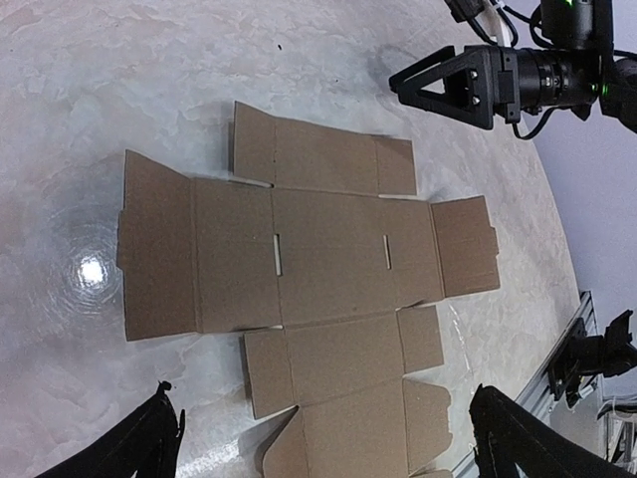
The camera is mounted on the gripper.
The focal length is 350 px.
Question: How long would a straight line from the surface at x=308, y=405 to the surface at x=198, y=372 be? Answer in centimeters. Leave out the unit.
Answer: 8.2

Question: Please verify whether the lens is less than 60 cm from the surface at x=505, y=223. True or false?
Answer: true

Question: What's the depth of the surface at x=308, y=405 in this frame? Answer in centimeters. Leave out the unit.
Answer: 23.3

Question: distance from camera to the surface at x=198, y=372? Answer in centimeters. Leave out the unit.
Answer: 20.3

